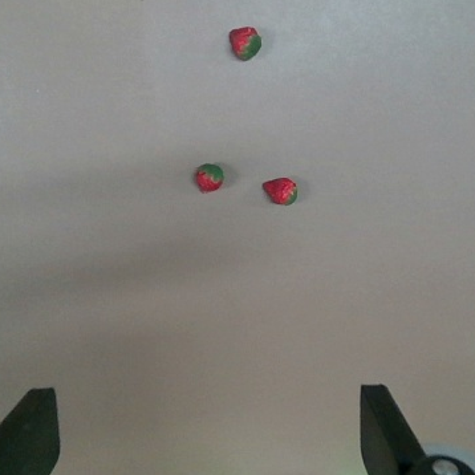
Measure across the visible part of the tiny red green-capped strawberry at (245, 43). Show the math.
True span ≈ 3.5 cm
Endpoints: (245, 27), (245, 60)
Apparent span = 60 − 27 = 33 px
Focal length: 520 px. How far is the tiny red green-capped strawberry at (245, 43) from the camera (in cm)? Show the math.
Distance from the camera = focal length × true span / apparent span = 520 × 3.5 / 33 = 55.2 cm
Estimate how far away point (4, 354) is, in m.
0.674
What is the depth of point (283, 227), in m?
0.628
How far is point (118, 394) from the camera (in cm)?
68.6
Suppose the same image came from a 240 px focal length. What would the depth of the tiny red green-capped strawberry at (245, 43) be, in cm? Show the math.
Distance from the camera = focal length × true span / apparent span = 240 × 3.5 / 33 = 25.5 cm
